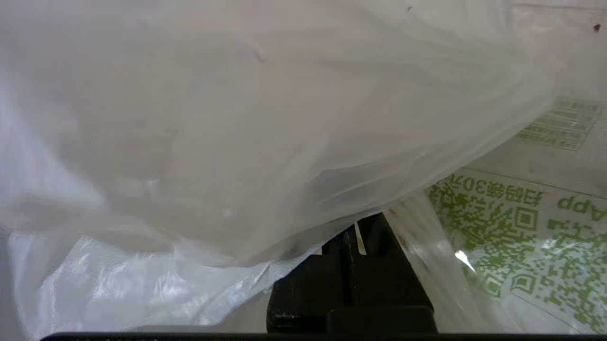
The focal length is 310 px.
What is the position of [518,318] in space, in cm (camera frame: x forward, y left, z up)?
(18.3, -13.0, -9.0)

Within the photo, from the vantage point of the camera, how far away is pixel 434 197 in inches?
7.96

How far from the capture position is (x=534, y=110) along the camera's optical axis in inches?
6.44

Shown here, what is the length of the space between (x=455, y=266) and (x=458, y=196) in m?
0.044

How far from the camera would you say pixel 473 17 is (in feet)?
0.523

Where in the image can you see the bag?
(237, 118)

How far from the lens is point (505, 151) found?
18.0cm

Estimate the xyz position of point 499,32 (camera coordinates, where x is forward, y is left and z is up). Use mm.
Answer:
(158, -102, 73)

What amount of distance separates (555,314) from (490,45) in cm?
15.6

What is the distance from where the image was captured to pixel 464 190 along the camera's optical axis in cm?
18.9

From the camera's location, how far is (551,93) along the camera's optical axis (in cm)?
16.3

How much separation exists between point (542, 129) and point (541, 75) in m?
0.030

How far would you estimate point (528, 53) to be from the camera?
158mm

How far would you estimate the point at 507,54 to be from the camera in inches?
6.29
